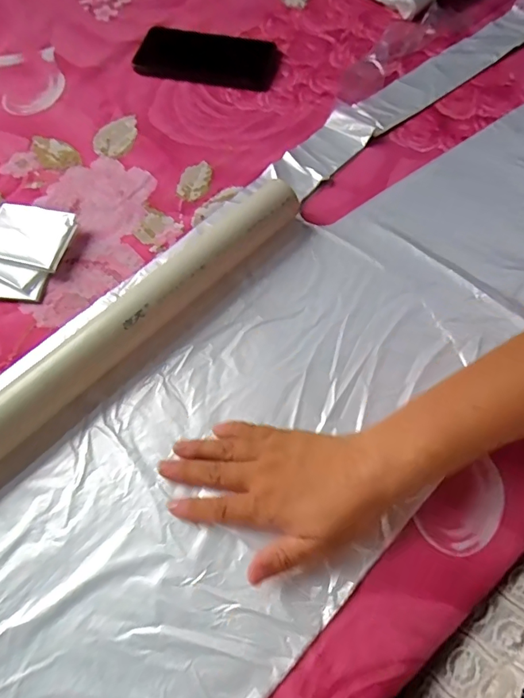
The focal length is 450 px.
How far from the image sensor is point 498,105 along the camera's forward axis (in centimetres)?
48.9

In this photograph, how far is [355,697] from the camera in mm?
282

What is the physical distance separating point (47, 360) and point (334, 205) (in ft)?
0.96

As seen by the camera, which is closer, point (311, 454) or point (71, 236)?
point (311, 454)

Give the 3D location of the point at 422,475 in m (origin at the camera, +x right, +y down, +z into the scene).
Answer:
(0.098, 0.077, 0.277)

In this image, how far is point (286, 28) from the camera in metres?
0.56

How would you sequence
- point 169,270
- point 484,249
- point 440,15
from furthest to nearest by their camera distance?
point 440,15 → point 484,249 → point 169,270

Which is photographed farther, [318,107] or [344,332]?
[318,107]

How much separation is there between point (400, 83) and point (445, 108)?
59 mm

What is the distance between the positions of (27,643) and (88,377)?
6.96 inches

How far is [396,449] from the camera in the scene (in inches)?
11.19

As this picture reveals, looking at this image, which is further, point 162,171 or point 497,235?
point 162,171

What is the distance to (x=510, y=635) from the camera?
0.30m

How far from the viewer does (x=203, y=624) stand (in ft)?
0.97

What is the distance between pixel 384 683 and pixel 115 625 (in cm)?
17.6

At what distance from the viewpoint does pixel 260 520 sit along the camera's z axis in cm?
29.9

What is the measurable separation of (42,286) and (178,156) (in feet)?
0.64

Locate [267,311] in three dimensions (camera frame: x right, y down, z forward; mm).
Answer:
(5, -32, 392)

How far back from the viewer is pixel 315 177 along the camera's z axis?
451 mm

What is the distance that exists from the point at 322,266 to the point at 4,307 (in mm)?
285

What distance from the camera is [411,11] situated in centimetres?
54.0

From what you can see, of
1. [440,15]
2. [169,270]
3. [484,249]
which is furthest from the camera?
[440,15]

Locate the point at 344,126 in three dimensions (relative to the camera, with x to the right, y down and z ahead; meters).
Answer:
(0.087, -0.234, 0.478)
